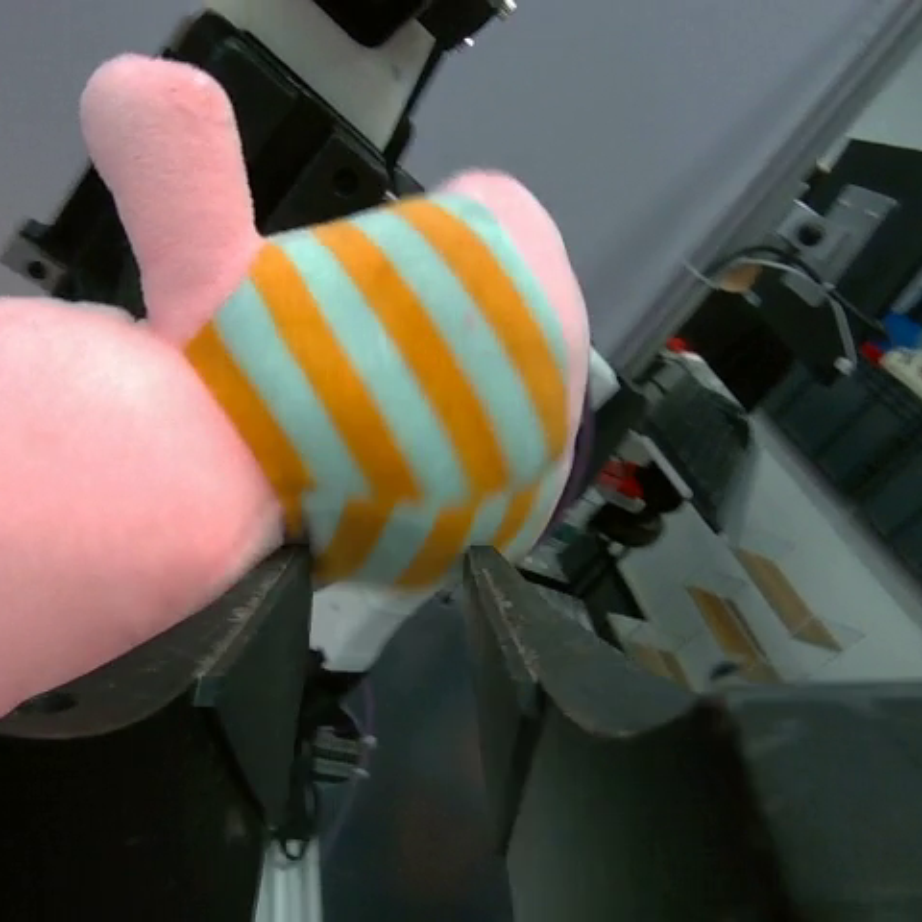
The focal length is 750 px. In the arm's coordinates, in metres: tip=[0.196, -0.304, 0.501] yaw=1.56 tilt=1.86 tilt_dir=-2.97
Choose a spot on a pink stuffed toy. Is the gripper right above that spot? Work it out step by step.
Pink stuffed toy: pixel (39, 479)
Spot straight below the gripper: (385, 553)
Error right in the picture ≈ -0.060 m
Error up in the picture ≈ -0.025 m, ignoring height (the point only appears above the landing spot because of the viewpoint)
Picture right, in the arm's axes = (cos(yaw), sin(yaw)) = (cos(1.56), sin(1.56)) = (0.011, 1.000)
Picture up, in the arm's axes = (-sin(yaw), cos(yaw)) = (-1.000, 0.011)
Move = error right * picture right + error up * picture up = -0.060 * (0.011, 1.000) + (-0.025) * (-1.000, 0.011) = (0.024, -0.060) m
New position = tip + move = (0.196, -0.304) + (0.024, -0.060) = (0.220, -0.364) m
Length of the move = sqrt(0.024^2 + (-0.060)^2) = 0.065 m
Lined up (within 0.02 m)? 0.065 >= 0.02, so no
